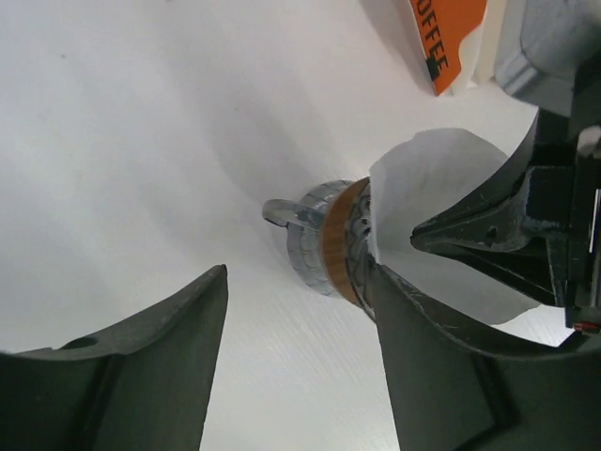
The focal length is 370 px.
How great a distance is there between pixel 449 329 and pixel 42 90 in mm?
362

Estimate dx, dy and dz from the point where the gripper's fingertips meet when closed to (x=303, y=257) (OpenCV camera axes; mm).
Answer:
(2, 8, 175)

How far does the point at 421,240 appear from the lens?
20.4 cm

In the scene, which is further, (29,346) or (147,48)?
(147,48)

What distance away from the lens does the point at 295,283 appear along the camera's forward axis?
1.145ft

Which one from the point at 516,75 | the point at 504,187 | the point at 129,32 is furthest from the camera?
the point at 129,32

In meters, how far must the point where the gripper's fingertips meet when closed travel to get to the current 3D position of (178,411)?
0.070

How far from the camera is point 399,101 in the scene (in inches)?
15.00

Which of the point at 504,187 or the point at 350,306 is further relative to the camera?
the point at 350,306

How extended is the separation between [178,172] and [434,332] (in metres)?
0.293

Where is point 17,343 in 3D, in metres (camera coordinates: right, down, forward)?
(-0.232, 0.093, 0.294)

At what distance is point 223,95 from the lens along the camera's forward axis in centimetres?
33.9

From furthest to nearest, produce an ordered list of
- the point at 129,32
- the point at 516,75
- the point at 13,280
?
the point at 129,32, the point at 13,280, the point at 516,75

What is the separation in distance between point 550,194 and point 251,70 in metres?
0.301

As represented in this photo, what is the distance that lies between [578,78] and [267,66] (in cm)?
32.3

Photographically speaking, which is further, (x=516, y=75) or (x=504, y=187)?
(x=504, y=187)

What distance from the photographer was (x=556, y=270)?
127 mm

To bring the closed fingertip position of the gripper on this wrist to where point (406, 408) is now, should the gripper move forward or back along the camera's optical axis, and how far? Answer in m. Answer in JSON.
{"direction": "back", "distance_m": 0.047}

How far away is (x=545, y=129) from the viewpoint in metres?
0.115

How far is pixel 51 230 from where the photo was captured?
302 millimetres

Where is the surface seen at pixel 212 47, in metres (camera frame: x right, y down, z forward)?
(-0.084, -0.167, 0.338)

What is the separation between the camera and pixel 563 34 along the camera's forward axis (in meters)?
0.063

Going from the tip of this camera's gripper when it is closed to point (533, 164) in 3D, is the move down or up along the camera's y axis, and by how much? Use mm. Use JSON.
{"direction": "up", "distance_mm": 39}

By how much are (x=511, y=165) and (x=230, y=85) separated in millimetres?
268

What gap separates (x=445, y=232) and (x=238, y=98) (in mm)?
240

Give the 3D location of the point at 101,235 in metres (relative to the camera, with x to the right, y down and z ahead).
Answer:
(-0.172, 0.006, 0.311)

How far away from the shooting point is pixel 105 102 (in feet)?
1.033
